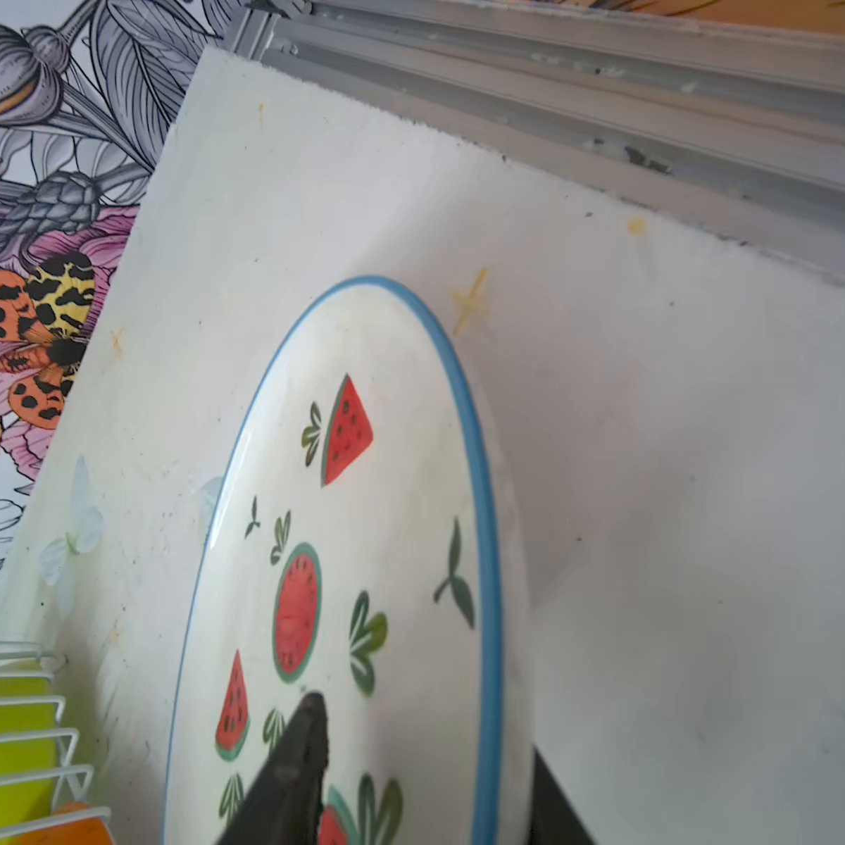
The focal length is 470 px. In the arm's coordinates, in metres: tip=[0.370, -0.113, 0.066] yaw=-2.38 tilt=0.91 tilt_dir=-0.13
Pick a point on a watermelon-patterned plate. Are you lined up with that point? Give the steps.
Watermelon-patterned plate: at (359, 596)
Where the gripper would land if lowered vertically: (516, 664)
Offset right in the picture ≈ -0.027 m
Offset up in the picture ≈ 0.019 m
Picture right, in the arm's axes = (cos(yaw), sin(yaw)) = (cos(-2.38), sin(-2.38)) = (-0.724, -0.690)
Picture up, in the arm's axes = (-sin(yaw), cos(yaw)) = (0.690, -0.724)
Move = offset right · picture right + offset up · picture up = -0.027 · (-0.724, -0.690) + 0.019 · (0.690, -0.724) = (0.033, 0.005) m
New position = tip + move = (0.370, -0.113) + (0.033, 0.005) = (0.403, -0.108) m
Distance to move = √(0.033² + 0.005²) = 0.033 m
Lined up (within 0.02 m)? 0.033 ≥ 0.02, so no
